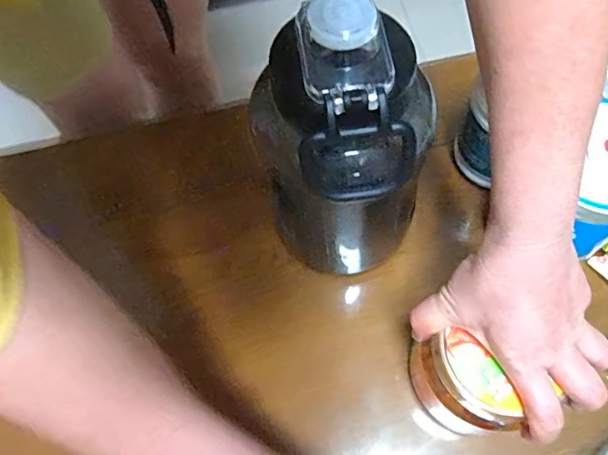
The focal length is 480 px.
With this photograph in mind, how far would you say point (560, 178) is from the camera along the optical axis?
229mm

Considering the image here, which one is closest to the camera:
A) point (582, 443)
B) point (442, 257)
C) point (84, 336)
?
point (84, 336)

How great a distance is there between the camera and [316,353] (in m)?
0.42

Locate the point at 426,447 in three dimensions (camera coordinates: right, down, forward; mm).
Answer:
(103, 185, 375)

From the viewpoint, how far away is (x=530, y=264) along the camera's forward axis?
251 mm

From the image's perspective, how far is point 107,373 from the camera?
25.2 cm

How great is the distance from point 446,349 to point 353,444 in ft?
0.43

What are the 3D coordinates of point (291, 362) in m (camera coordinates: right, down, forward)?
(-0.010, 0.120, 0.413)

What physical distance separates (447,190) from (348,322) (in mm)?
178

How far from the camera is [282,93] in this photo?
0.31 metres

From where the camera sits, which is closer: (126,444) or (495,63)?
(495,63)

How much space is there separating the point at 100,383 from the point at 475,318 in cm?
21.7

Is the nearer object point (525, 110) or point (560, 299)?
point (525, 110)

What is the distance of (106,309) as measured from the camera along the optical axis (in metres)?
0.27

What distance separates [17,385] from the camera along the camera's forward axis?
0.24 meters

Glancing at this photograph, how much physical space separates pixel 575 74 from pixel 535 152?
37mm

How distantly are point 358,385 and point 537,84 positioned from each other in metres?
0.28

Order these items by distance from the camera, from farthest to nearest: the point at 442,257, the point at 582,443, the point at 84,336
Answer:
the point at 442,257 > the point at 582,443 > the point at 84,336

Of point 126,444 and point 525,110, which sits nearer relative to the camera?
point 525,110

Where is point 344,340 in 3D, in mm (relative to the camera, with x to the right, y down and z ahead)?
(38, 103, 422)

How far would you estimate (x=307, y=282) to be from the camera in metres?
0.45

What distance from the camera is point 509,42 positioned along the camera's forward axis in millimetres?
210

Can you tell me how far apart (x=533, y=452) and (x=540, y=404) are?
0.449 feet
